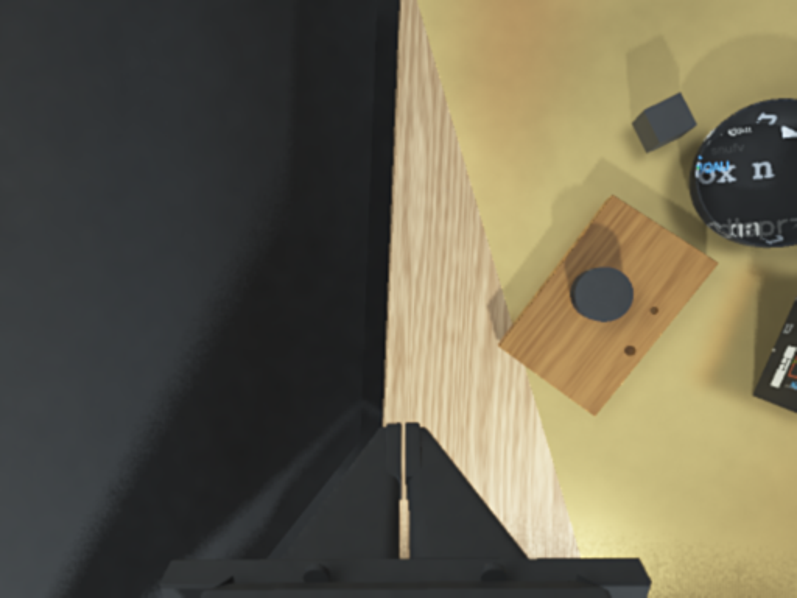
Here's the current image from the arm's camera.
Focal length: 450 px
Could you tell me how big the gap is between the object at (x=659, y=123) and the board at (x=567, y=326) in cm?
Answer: 4.2
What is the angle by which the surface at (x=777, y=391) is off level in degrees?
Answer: 90
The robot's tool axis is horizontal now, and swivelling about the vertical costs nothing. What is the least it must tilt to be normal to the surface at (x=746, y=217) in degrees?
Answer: 90
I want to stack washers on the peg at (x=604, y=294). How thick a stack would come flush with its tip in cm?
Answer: 1.8
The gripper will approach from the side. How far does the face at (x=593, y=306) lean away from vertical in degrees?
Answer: 90
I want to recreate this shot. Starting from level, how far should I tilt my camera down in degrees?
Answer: 80
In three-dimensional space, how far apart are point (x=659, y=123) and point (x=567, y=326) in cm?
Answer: 14.9
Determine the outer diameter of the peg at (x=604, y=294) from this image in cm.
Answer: 3.7
